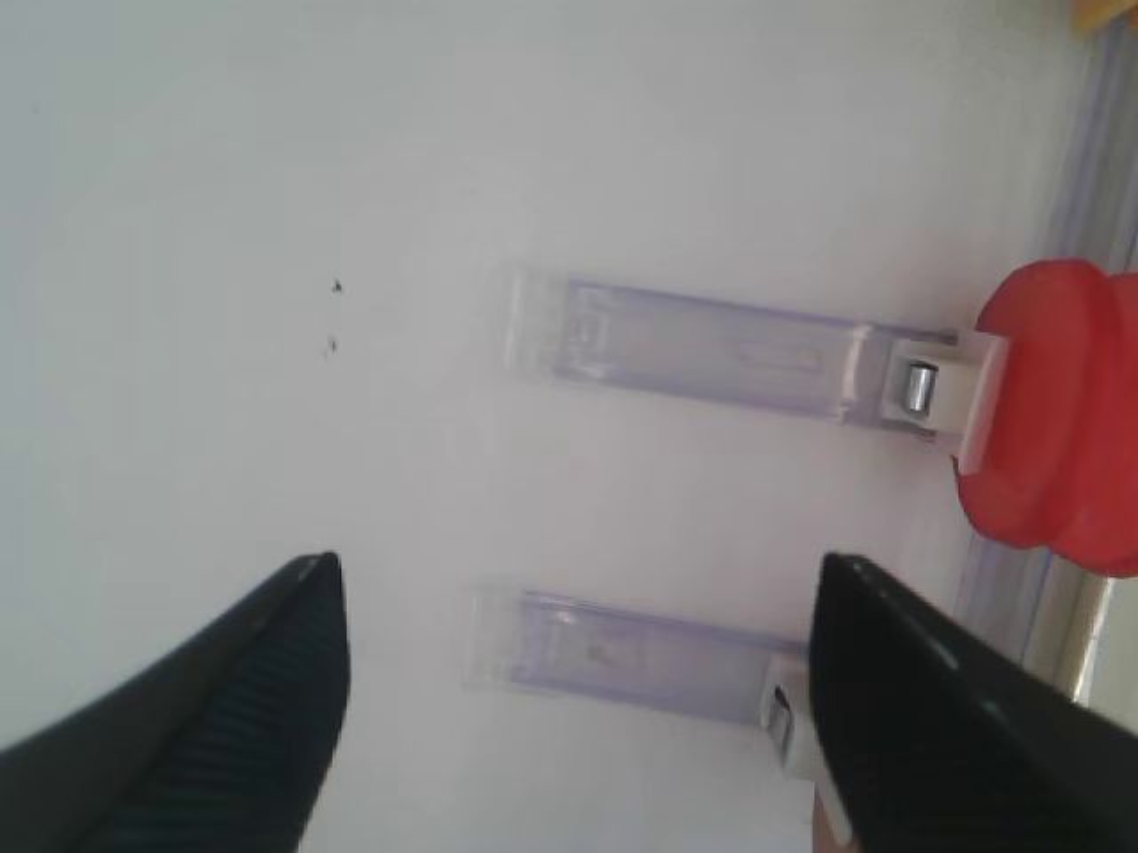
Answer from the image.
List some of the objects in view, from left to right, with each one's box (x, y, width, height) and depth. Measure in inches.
1. clear plastic strip: [468, 588, 337, 137], 12.5 in
2. clear plastic strip: [510, 275, 445, 159], 11.6 in
3. white plastic clip: [759, 658, 93, 188], 11.0 in
4. white plastic clip: [880, 331, 130, 143], 9.8 in
5. red plastic knob: [957, 259, 181, 317], 8.4 in

